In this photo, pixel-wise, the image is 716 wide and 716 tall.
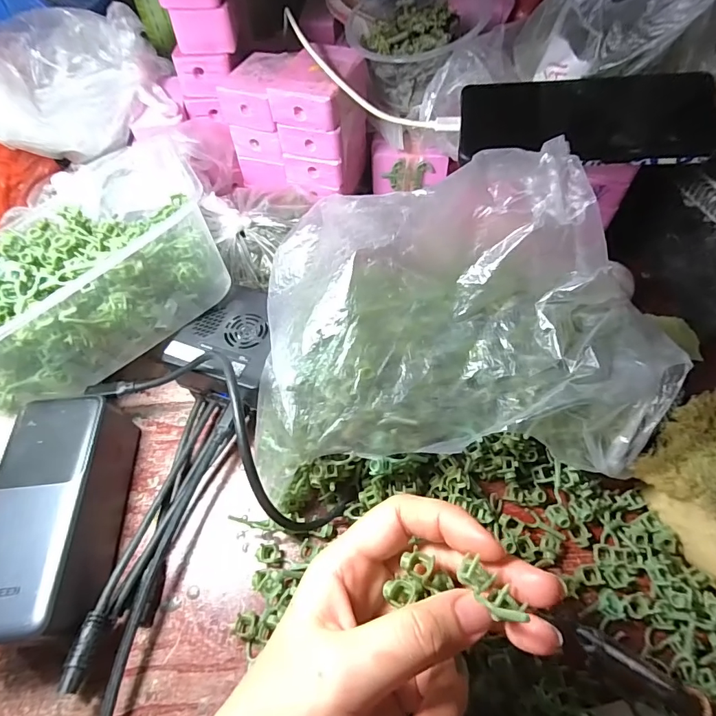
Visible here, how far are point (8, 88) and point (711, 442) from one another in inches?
21.05

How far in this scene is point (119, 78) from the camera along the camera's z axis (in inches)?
13.86

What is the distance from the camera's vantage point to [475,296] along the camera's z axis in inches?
9.71

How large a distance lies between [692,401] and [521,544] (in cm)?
14.8

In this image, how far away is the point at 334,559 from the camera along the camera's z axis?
0.186 meters

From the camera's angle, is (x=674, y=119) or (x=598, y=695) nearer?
(x=598, y=695)

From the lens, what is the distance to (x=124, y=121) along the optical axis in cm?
36.6

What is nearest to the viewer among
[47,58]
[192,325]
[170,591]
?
[170,591]

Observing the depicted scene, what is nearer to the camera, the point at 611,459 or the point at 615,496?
the point at 611,459

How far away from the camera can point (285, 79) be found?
331 millimetres

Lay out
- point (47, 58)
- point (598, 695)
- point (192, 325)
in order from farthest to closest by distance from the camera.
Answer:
point (47, 58), point (192, 325), point (598, 695)

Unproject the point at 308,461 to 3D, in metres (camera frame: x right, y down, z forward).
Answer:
(-0.028, 0.057, 0.239)

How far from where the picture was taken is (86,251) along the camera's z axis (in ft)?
0.875

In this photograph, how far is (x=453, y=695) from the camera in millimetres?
160

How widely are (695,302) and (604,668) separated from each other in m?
0.263

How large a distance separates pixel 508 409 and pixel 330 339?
0.353ft

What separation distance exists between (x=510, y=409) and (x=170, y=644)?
22.9 cm

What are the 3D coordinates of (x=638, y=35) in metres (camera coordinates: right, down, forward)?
(0.183, -0.210, 0.281)

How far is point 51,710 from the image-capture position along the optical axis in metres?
0.224

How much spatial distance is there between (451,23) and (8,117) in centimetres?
35.2

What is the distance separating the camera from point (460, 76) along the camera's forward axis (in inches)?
13.23

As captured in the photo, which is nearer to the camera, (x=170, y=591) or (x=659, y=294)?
(x=170, y=591)

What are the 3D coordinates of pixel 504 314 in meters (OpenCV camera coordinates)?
(0.085, -0.025, 0.251)
